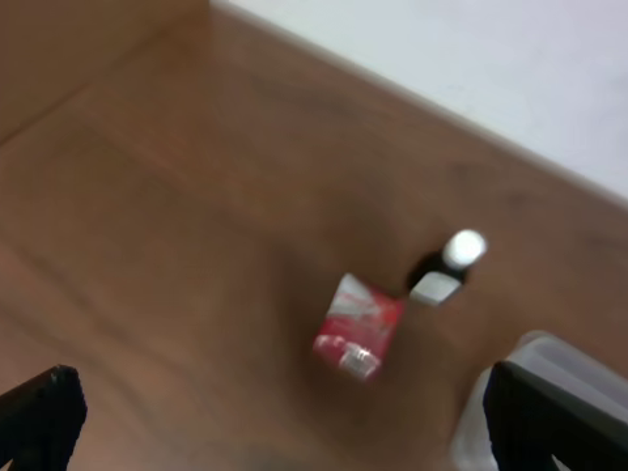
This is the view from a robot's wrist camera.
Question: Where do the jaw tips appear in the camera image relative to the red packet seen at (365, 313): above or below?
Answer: In the camera image, the jaw tips are below the red packet seen at (365, 313).

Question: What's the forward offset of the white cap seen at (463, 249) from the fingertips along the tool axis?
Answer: 28.9cm in the pointing direction.

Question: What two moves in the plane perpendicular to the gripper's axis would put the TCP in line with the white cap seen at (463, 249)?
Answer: The gripper should go 18.2cm right and 11.8cm down.

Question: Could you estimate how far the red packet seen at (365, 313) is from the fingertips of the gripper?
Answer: About 36.6cm.

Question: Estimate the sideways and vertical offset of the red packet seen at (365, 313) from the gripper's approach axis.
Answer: Shift 9.6cm right and 19.6cm down.

